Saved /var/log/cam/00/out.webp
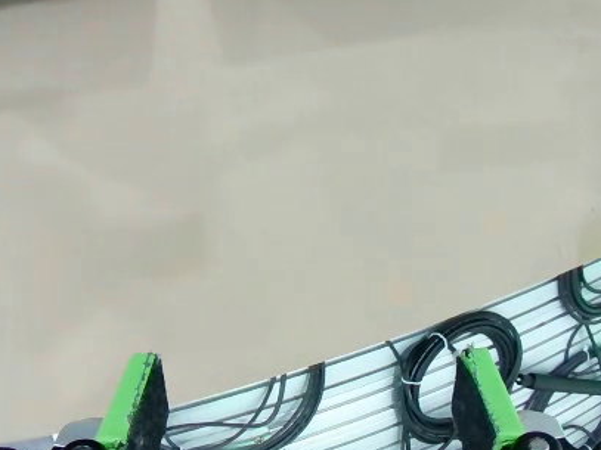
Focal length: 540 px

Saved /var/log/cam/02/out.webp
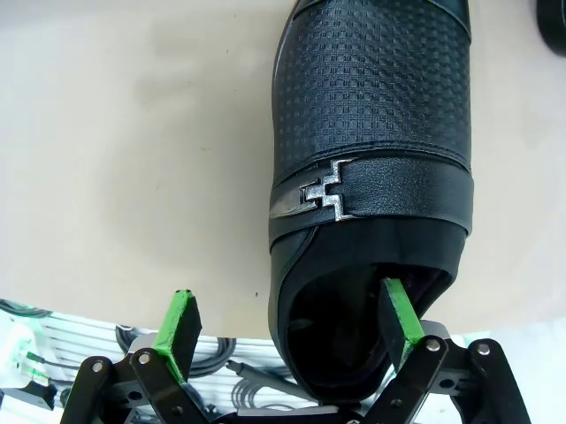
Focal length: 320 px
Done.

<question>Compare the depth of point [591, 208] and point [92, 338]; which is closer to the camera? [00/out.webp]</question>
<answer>point [92, 338]</answer>
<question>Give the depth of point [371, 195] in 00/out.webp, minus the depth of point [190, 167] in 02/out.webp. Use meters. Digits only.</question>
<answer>0.218</answer>
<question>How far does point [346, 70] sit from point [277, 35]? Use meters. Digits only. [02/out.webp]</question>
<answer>0.056</answer>
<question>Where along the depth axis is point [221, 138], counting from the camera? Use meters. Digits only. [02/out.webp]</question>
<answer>0.173</answer>
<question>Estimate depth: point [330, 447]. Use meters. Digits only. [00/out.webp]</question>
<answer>0.615</answer>
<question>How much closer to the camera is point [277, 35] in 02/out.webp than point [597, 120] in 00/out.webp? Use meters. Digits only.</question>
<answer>0.295</answer>
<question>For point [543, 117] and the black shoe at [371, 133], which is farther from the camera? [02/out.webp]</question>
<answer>point [543, 117]</answer>
